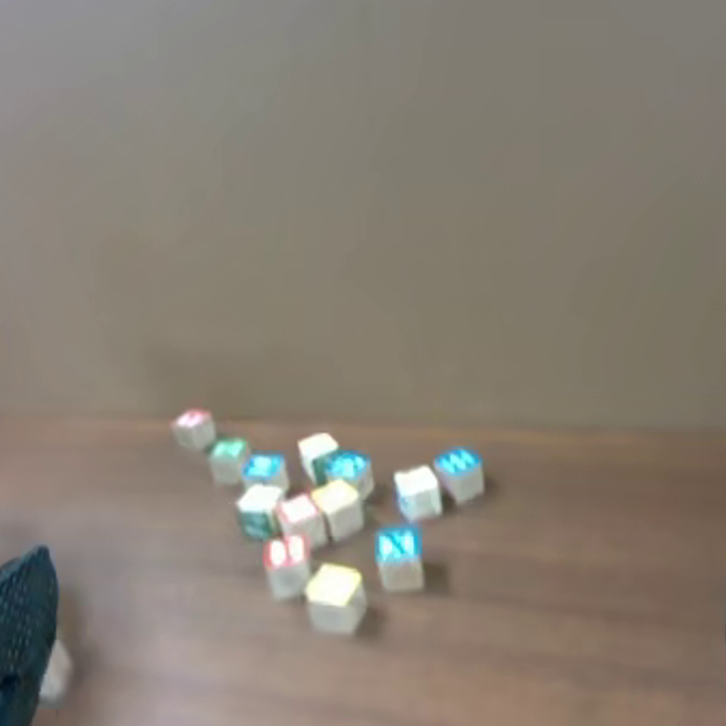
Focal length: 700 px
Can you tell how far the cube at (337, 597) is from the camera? around 0.459m
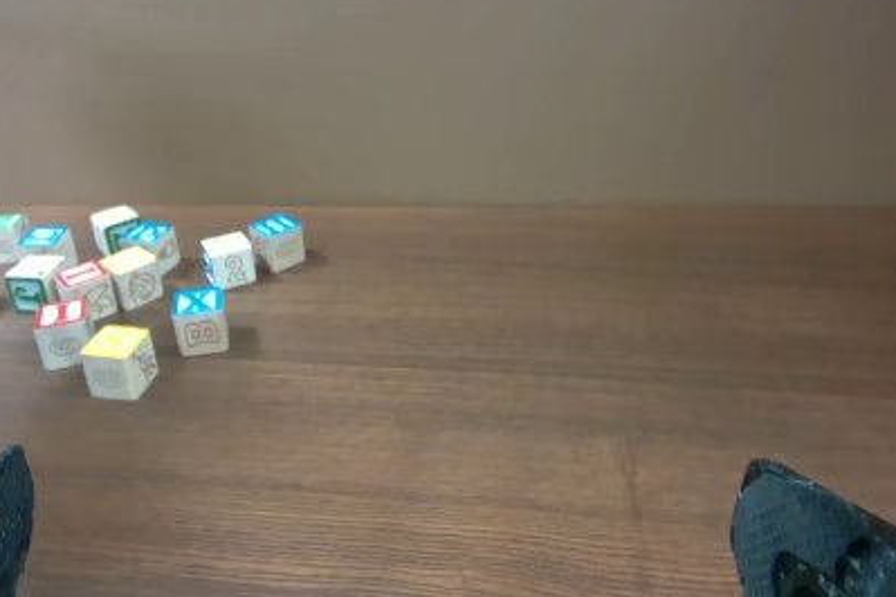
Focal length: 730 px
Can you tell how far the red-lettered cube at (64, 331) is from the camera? around 0.433m
